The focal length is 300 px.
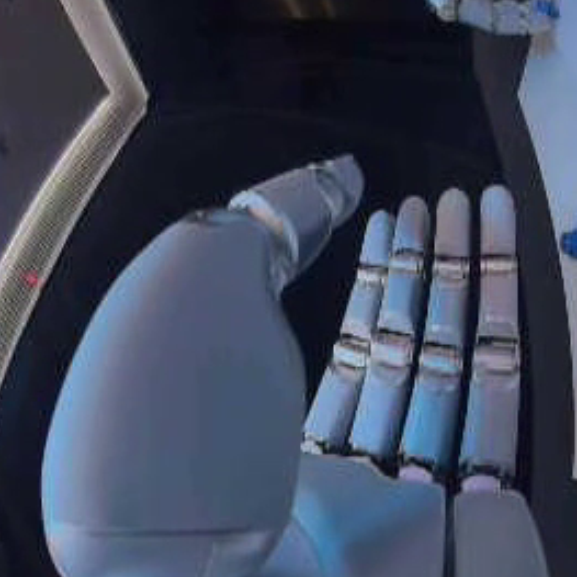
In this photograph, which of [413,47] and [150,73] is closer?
[413,47]

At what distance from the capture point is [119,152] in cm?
128.9

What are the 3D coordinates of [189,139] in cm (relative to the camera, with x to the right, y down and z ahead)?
(-40.5, -48.8, 111.6)

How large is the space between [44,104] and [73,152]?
0.239m

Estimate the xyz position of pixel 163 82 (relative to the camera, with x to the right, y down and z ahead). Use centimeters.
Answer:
(-65.0, -85.5, 131.9)

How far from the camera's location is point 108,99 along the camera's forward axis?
1.194m

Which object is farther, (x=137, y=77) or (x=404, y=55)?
(x=137, y=77)

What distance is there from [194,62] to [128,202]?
1.959ft

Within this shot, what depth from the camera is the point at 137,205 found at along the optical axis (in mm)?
1085

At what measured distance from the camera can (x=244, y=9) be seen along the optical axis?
92.4 cm

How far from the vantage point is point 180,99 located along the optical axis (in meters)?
1.277

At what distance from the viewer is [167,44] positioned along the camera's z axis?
3.757ft

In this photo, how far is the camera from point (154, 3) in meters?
0.990

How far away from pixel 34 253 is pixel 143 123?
734 mm

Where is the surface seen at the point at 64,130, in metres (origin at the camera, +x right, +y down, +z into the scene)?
(-1.038, -0.580, 1.070)

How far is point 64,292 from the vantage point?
3.475 ft

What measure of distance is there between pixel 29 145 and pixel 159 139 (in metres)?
0.615

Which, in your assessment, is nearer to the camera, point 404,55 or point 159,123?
point 404,55

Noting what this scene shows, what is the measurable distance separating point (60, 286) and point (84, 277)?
0.170 m

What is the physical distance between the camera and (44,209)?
1.047m

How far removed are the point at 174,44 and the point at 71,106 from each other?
54.5 cm
